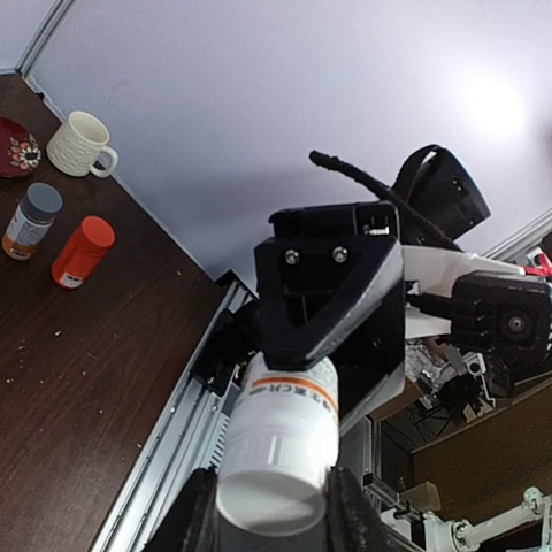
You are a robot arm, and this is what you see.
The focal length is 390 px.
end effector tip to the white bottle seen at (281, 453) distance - 17mm
